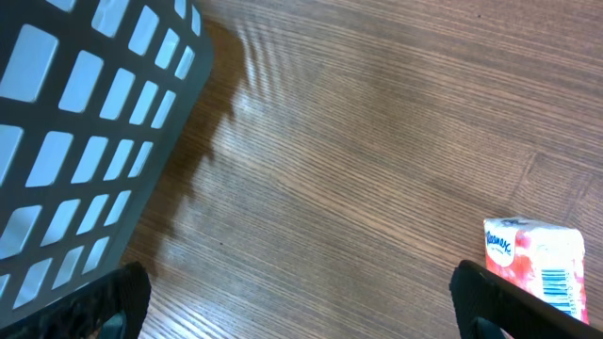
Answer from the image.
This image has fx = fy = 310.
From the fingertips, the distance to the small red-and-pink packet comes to 143 mm.
